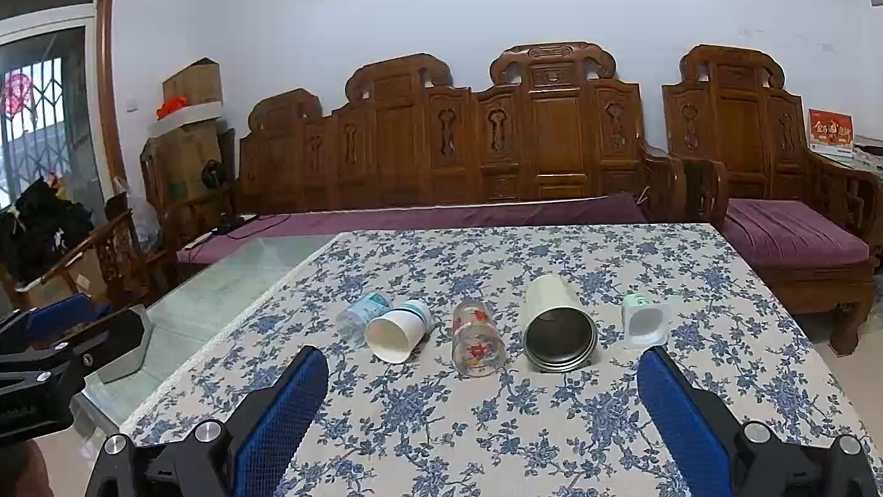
### Tell me if the paper cup at <396, 331> is up or down from the armchair at <796, 214> in this photo.
down

### Would the robot find the paper cup at <396, 331> too wide for its fingers, which open to 0.1 meters?
no

### Across the image, toward the paper cup at <396, 331>, which way does the armchair at <796, 214> need to go? Left or right?
left

